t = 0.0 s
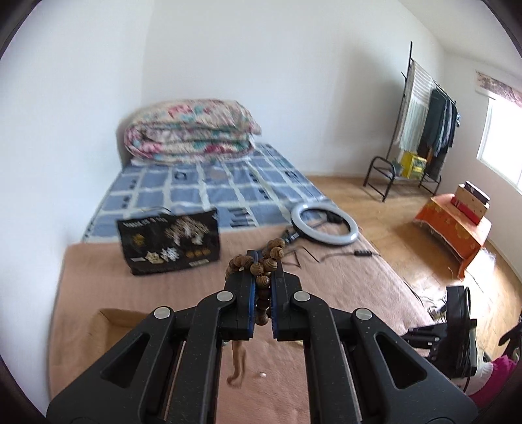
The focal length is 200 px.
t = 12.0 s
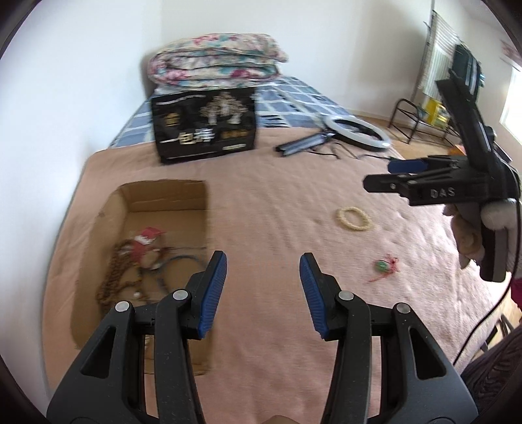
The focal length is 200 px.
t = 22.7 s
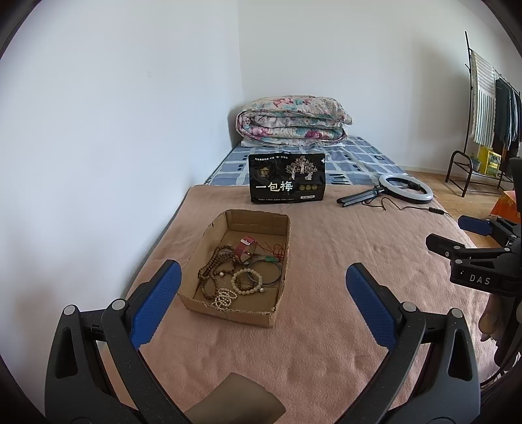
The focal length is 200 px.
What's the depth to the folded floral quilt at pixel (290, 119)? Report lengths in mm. 1150 mm
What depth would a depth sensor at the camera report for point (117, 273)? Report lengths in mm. 337 mm
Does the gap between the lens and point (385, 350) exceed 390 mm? No
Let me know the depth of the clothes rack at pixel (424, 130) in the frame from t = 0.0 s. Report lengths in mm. 1543 mm
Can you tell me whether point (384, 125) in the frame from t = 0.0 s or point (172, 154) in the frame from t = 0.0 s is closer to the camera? Point (172, 154) in the frame from t = 0.0 s
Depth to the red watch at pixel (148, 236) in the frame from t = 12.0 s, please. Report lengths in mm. 215 mm
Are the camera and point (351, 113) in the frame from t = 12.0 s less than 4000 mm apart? Yes
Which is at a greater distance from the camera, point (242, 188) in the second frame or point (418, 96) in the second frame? Point (418, 96) in the second frame
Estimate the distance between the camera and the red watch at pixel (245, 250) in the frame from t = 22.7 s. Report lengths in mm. 382 mm
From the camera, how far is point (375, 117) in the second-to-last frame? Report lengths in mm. 1802 mm
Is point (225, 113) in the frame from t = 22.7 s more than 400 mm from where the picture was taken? Yes
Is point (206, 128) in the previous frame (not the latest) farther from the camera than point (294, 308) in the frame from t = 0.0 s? Yes
